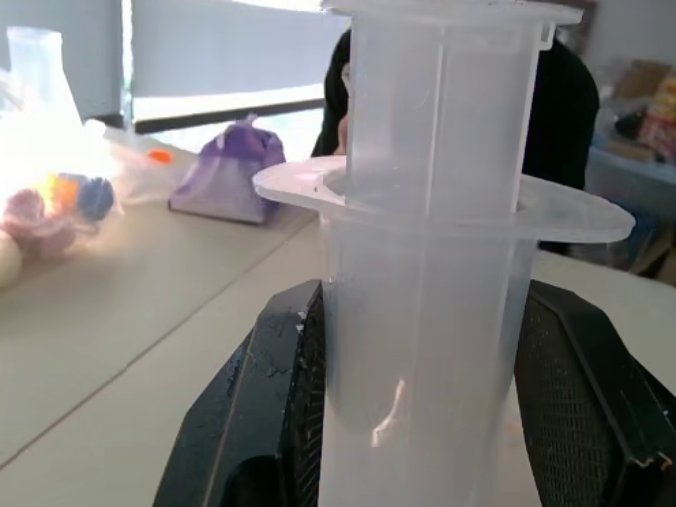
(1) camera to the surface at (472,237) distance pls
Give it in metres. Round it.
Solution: 0.08 metres
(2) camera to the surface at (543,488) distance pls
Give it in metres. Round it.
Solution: 0.08 metres
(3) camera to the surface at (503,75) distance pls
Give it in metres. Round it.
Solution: 0.08 metres
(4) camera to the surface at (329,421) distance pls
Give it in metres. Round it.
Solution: 0.10 metres
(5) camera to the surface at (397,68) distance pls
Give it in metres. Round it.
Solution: 0.08 metres
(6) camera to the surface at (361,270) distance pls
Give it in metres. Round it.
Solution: 0.09 metres
